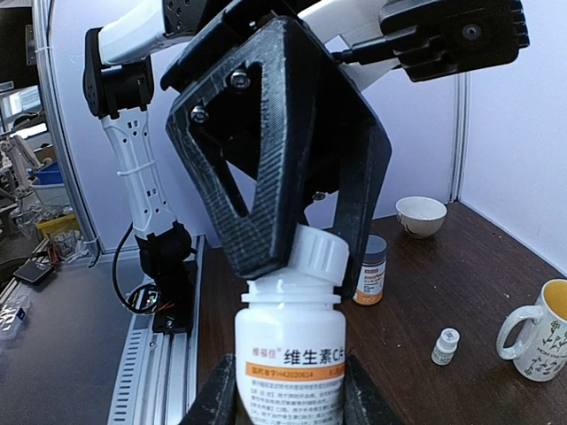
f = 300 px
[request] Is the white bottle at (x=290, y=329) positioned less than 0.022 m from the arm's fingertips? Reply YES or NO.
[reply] NO
